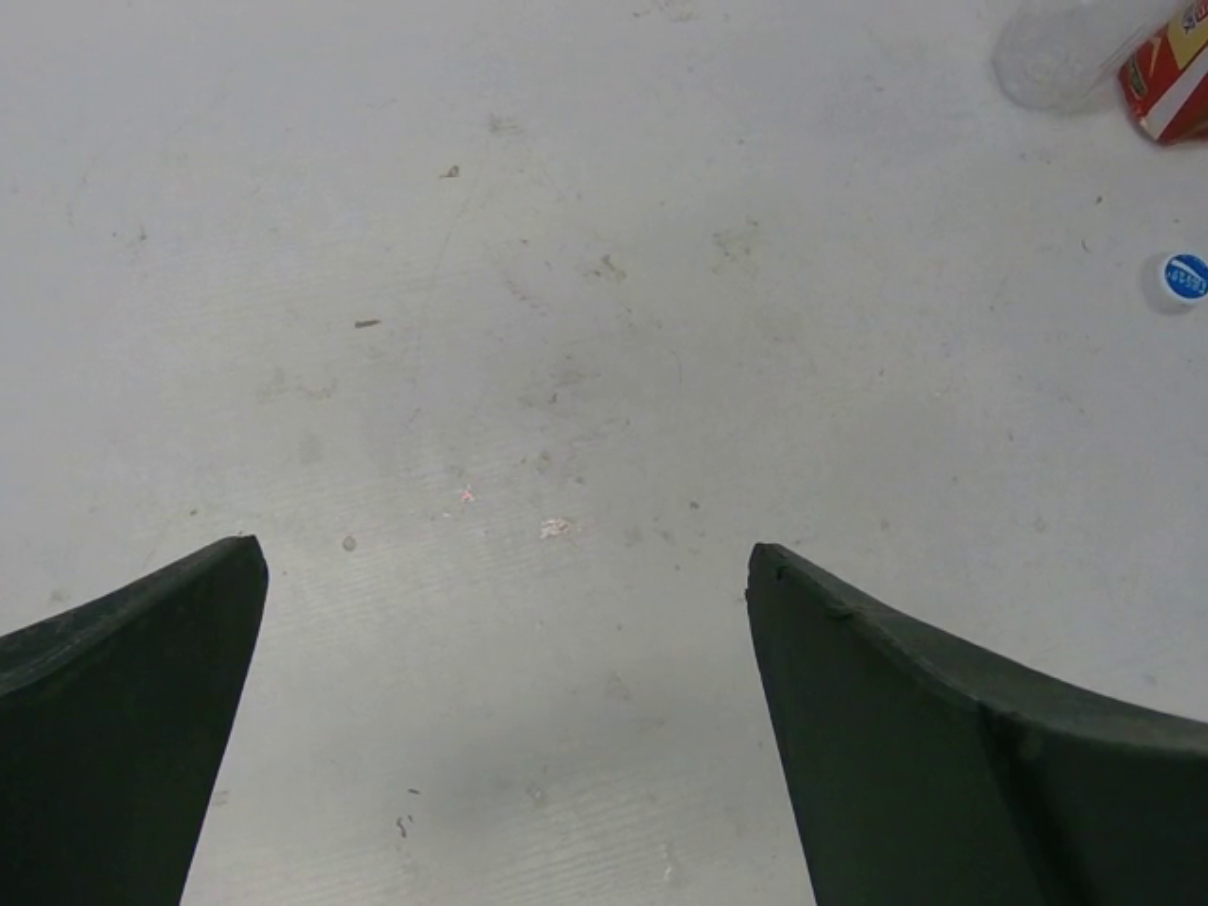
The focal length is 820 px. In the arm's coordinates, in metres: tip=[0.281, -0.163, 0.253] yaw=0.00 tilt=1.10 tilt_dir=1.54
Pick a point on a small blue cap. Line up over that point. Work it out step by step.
Small blue cap: pixel (1188, 278)
Where the gripper would land: (496, 610)
Error right in the picture: about 0.351 m
Error up in the picture: about 0.168 m
Picture right, in the arm's axes = (cos(yaw), sin(yaw)) = (cos(0.00), sin(0.00)) = (1.000, 0.000)
Picture up, in the arm's axes = (-sin(yaw), cos(yaw)) = (0.000, 1.000)
Move = error right * picture right + error up * picture up = 0.351 * (1.000, 0.000) + 0.168 * (0.000, 1.000) = (0.351, 0.168) m
Goal = tip + move = (0.281, -0.163) + (0.351, 0.168) = (0.632, 0.005) m
Distance to move = sqrt(0.351^2 + 0.168^2) = 0.389 m
Lined up already (within 0.02 m)? 0.389 >= 0.02, so no
